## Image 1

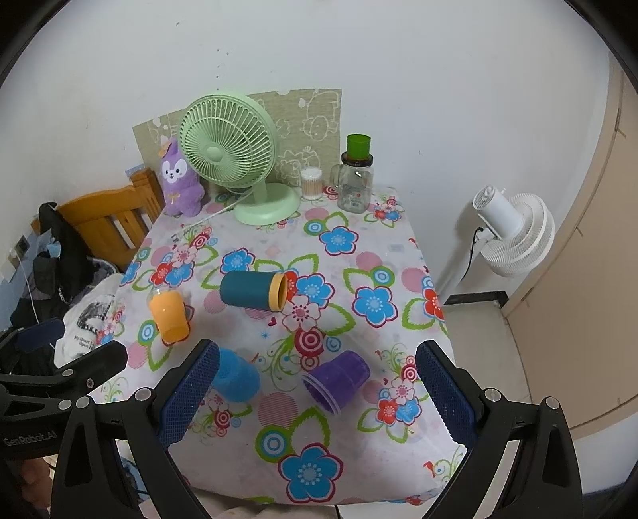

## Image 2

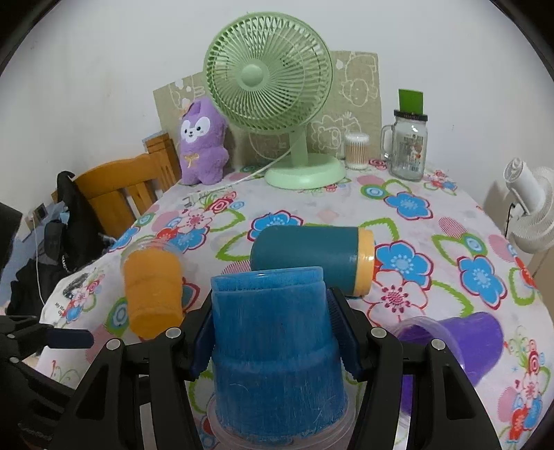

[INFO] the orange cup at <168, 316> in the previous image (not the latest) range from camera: 356 mm
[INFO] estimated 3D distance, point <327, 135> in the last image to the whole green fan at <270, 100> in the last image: 255 mm
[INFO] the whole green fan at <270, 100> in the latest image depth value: 265 mm
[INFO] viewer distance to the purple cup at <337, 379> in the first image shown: 283 mm
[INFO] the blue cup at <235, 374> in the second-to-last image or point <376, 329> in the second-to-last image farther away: point <376, 329> in the second-to-last image
